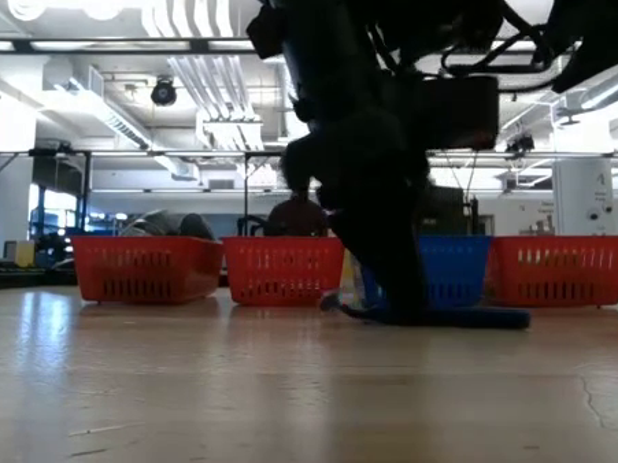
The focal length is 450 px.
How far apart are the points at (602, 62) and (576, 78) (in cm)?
2.5
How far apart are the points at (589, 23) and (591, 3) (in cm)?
1.6
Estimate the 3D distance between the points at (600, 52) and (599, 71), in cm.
1.8
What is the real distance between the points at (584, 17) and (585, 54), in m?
0.08
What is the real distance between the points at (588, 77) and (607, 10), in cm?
8.3
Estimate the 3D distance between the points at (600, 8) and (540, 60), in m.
0.06
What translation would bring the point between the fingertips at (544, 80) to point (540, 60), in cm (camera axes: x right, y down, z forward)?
-1.9, -1.0, -2.7
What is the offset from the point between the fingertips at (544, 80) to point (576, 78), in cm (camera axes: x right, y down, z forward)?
3.4, -0.3, 0.5
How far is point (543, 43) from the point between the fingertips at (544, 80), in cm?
4.3
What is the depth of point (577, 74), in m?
0.45
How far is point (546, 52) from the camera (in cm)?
41.1
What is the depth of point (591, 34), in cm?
45.1
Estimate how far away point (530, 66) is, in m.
0.42
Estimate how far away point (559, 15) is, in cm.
40.3
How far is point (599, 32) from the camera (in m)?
0.45
